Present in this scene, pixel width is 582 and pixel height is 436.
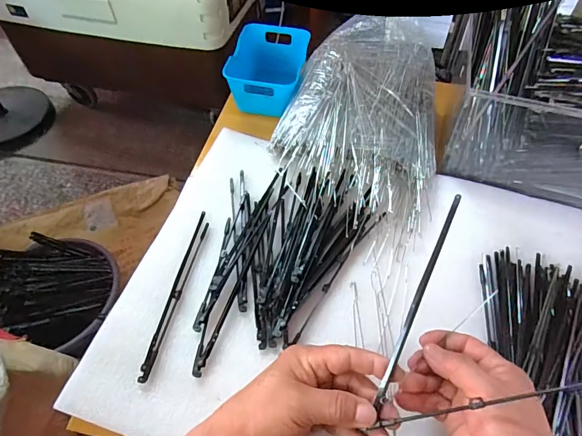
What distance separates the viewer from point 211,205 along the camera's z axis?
0.462 metres

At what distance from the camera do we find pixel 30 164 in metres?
1.189

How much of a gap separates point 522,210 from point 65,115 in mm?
1391

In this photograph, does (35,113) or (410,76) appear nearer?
(410,76)

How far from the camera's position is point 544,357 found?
347 millimetres

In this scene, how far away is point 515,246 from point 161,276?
15.35 inches

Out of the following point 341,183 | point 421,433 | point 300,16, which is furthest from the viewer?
point 300,16

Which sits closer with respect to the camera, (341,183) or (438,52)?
(341,183)

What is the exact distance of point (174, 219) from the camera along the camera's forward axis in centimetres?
44.1

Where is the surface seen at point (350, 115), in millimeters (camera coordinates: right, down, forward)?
(76, -130, 492)

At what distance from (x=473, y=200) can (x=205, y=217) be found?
1.074ft

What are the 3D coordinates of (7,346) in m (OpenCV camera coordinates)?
(-0.440, 0.199, 0.602)

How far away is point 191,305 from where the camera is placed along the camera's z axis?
0.387 metres

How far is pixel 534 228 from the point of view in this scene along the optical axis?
460 millimetres

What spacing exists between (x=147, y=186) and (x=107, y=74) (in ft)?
1.567

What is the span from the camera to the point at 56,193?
1.139m

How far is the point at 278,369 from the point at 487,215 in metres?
0.323

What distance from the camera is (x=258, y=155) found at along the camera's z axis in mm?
515

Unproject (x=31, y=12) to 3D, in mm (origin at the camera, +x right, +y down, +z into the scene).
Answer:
(-711, -565, 1061)

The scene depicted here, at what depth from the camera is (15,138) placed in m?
1.258

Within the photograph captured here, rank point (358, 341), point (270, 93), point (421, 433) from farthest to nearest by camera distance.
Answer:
1. point (270, 93)
2. point (358, 341)
3. point (421, 433)

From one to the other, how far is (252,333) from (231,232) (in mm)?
118

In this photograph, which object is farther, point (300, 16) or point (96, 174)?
point (300, 16)
